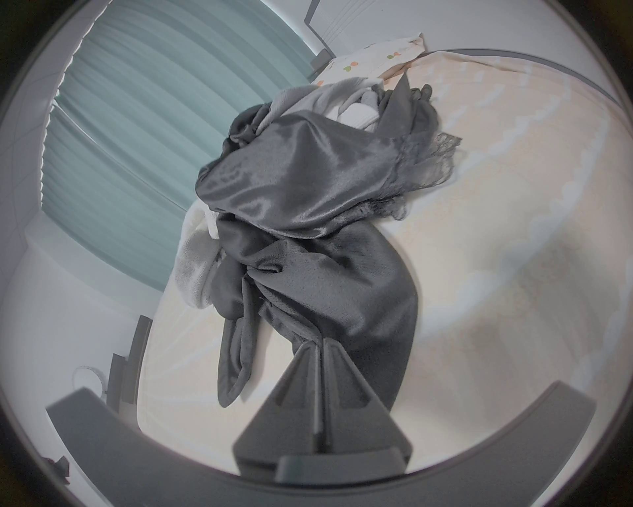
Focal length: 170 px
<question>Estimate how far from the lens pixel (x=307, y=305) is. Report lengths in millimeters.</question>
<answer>I'd estimate 109 millimeters.</answer>
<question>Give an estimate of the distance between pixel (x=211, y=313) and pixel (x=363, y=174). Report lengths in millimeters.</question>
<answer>Around 316 millimeters, point to point.</answer>
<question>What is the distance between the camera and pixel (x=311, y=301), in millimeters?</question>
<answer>Its depth is about 108 millimeters.</answer>
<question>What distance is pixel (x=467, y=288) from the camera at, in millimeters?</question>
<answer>Roughly 74 millimeters from the viewpoint.</answer>
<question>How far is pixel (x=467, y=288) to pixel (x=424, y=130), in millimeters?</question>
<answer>Straight line: 162 millimeters.</answer>
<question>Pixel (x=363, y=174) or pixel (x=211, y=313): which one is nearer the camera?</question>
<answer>Pixel (x=363, y=174).</answer>
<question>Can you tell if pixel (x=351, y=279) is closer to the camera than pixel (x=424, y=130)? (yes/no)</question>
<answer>Yes.</answer>
